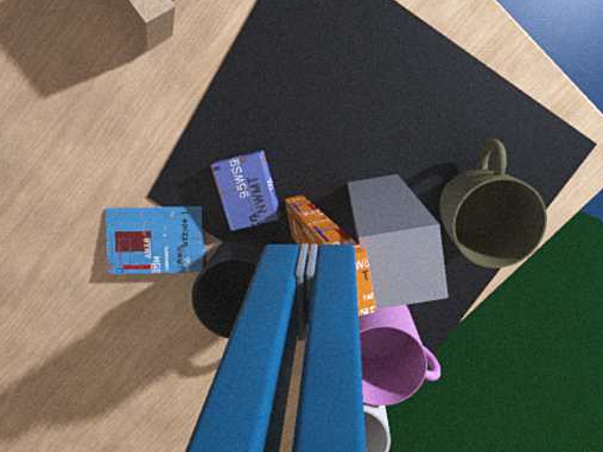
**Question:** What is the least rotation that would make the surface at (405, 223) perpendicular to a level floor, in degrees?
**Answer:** 1

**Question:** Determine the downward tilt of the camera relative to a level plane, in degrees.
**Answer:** 73

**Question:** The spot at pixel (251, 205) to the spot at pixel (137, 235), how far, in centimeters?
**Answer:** 14.2

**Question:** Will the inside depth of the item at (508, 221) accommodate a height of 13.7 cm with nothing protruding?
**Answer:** no

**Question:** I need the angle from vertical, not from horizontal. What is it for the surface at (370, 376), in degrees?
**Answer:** 1

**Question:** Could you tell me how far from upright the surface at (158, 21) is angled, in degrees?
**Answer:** 1

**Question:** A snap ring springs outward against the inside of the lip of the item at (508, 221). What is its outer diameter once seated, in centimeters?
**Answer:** 8.6

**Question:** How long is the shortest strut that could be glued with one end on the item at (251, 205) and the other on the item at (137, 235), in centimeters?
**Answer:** 3.2

